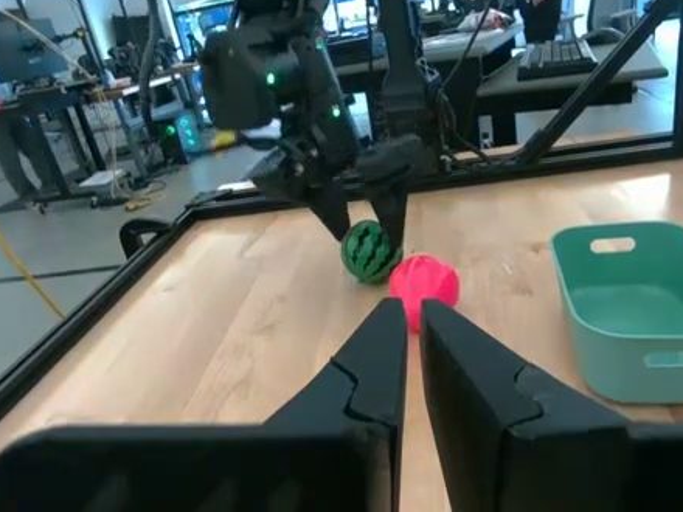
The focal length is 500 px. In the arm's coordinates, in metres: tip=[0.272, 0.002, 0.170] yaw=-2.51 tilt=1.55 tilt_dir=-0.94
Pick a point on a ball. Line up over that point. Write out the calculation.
Ball: pixel (370, 258)
Where the gripper would land: below the image
Gap right in the image ≈ -0.030 m
Gap up in the image ≈ 0.357 m
Image right, in the arm's axes = (cos(yaw), sin(yaw)) = (cos(-2.51), sin(-2.51)) = (-0.807, -0.590)
Image up, in the arm's axes = (-sin(yaw), cos(yaw)) = (0.590, -0.807)
Move = gap right × image right + gap up × image up = -0.030 × (-0.807, -0.590) + 0.357 × (0.590, -0.807) = (0.235, -0.270) m
New position = tip + move = (0.272, 0.002) + (0.235, -0.270) = (0.507, -0.268) m
Length of the move = √(0.235² + (-0.270)²) = 0.358 m
Lined up before moving (within 0.02 m)? 0.358 ≥ 0.02, so no
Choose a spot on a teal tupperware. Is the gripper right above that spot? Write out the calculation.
Teal tupperware: pixel (663, 342)
Where the gripper would land: below the image
Gap right in the image ≈ 0.140 m
Gap up in the image ≈ 0.148 m
Image right, in the arm's axes = (cos(yaw), sin(yaw)) = (cos(-2.51), sin(-2.51)) = (-0.807, -0.590)
Image up, in the arm's axes = (-sin(yaw), cos(yaw)) = (0.590, -0.807)
Move = gap right × image right + gap up × image up = 0.140 × (-0.807, -0.590) + 0.148 × (0.590, -0.807) = (-0.026, -0.202) m
New position = tip + move = (0.272, 0.002) + (-0.026, -0.202) = (0.246, -0.200) m
Length of the move = √((-0.026)² + (-0.202)²) = 0.204 m
Lined up (within 0.02 m)? 0.204 ≥ 0.02, so no
